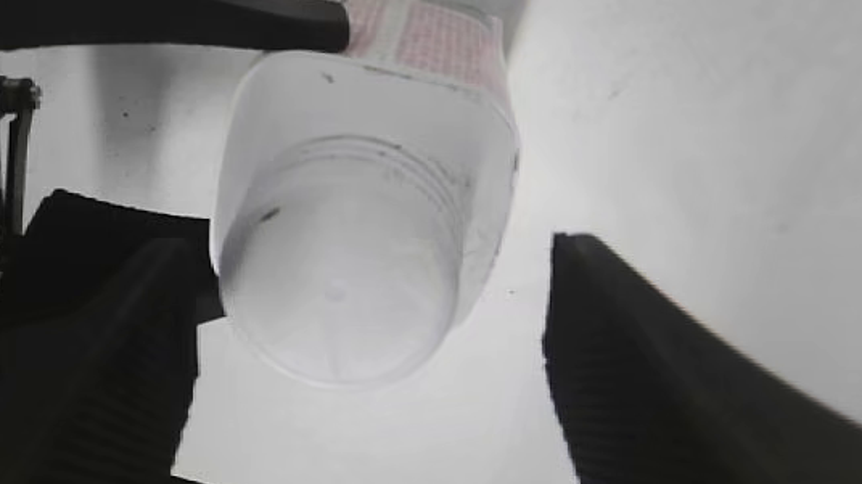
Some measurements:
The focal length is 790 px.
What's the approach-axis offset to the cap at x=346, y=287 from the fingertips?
0.2 inches

